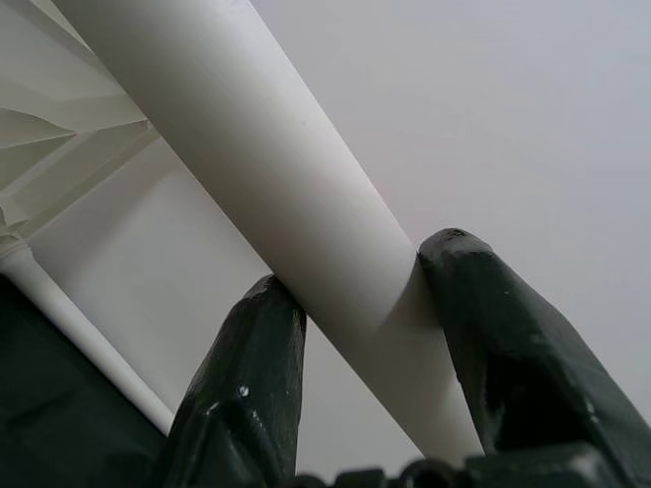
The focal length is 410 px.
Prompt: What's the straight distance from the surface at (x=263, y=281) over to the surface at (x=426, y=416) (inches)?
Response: Around 1.8 inches.

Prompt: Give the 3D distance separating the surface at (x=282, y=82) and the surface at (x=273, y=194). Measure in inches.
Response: Around 0.8 inches.

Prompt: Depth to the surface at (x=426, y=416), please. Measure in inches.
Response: Around 3.6 inches.

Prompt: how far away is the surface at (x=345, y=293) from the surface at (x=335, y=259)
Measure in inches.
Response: Around 0.3 inches.

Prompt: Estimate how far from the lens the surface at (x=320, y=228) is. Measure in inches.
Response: Around 3.1 inches.

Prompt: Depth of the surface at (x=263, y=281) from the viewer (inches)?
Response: Around 3.4 inches.

